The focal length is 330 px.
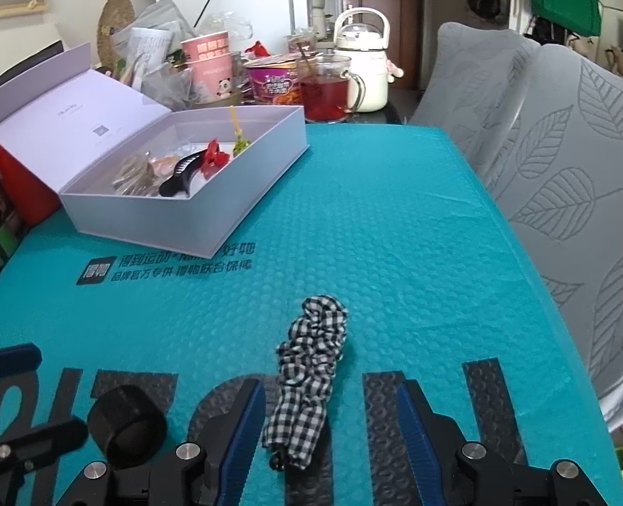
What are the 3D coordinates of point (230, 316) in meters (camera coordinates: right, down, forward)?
(-0.055, 0.042, 0.217)

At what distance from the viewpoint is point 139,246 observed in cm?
29.2

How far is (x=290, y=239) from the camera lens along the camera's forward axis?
0.274 m

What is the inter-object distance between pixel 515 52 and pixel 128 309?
0.714 metres

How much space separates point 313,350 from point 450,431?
9.8 cm

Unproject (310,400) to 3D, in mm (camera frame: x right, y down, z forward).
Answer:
(-1, 71, 148)

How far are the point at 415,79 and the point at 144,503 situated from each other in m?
4.175

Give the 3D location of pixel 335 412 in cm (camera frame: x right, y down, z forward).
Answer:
(1.2, 8.5, 16.1)

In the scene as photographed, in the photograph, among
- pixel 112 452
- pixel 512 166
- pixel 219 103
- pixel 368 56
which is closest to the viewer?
pixel 112 452

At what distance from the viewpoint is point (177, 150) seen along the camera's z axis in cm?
45.4

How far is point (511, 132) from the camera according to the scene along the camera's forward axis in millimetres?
405

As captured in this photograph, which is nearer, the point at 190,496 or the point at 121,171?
the point at 190,496

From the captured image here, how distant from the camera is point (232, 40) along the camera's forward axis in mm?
704

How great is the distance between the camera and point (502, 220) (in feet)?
0.863

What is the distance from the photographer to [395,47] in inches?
125.93

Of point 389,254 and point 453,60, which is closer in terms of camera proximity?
point 389,254

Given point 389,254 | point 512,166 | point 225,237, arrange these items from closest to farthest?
point 389,254
point 225,237
point 512,166

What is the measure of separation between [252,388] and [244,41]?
0.890 meters

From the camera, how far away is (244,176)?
29.2 centimetres

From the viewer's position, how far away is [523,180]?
1.250 feet

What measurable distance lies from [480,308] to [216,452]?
19.2 cm

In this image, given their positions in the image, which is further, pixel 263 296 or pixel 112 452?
pixel 263 296

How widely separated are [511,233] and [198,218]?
26.0 centimetres
